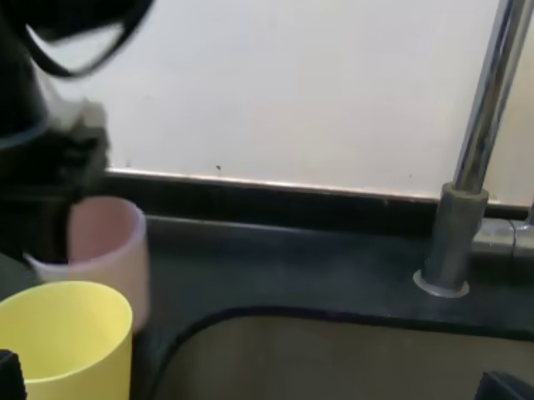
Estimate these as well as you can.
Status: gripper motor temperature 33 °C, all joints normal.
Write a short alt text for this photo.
Two colourful cups stand on a dark counter beside a sink with a metal fixture.
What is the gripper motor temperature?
33 °C
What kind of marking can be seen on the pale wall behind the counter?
A small dark speck
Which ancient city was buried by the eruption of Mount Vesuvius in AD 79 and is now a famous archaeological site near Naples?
The city was Pompeii.
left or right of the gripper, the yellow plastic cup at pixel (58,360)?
Left, judging by the image.
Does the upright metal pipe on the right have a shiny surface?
Yes, it's shiny
